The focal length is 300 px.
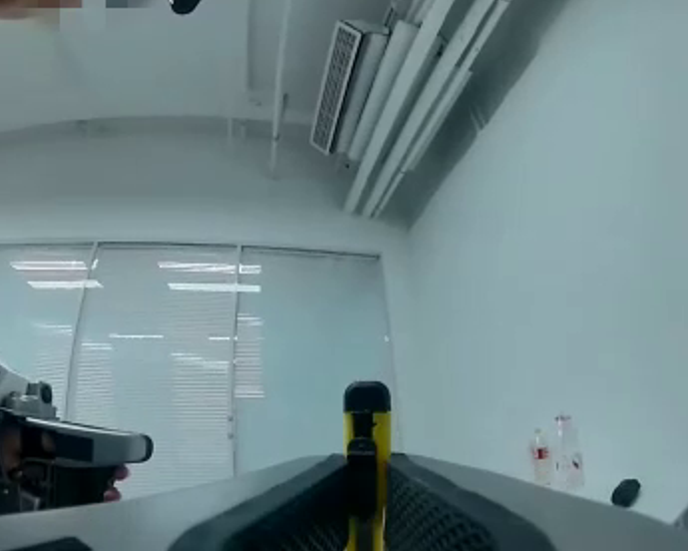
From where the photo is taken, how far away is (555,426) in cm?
99.5

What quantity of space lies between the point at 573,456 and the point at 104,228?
332.5 centimetres

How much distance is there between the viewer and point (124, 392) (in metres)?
1.685

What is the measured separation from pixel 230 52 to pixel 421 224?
2022 mm

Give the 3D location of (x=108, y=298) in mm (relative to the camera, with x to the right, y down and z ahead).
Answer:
(-1715, 130, 1926)

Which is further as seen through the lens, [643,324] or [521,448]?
[521,448]

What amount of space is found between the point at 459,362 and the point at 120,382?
223.0 centimetres

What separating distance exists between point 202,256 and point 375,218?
4.893 feet

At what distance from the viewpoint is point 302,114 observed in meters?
2.442

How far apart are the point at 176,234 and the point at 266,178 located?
0.910 metres

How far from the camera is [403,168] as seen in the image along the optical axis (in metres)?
2.176

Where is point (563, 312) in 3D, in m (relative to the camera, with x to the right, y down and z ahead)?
(0.912, 0.138, 1.062)

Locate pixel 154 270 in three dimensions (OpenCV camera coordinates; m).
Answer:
(-1.409, -0.059, 2.089)

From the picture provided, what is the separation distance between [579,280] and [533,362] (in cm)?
43.5

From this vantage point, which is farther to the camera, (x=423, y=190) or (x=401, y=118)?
(x=423, y=190)

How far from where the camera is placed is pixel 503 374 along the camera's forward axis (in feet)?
4.488

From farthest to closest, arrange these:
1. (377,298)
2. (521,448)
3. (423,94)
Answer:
(377,298)
(423,94)
(521,448)

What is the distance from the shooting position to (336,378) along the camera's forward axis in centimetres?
200.2

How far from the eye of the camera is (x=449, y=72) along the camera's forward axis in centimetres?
148.2

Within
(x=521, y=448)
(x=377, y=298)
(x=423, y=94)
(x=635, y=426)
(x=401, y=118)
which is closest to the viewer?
(x=635, y=426)

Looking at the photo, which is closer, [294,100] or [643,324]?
[643,324]

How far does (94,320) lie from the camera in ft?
6.030

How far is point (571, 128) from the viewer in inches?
41.57
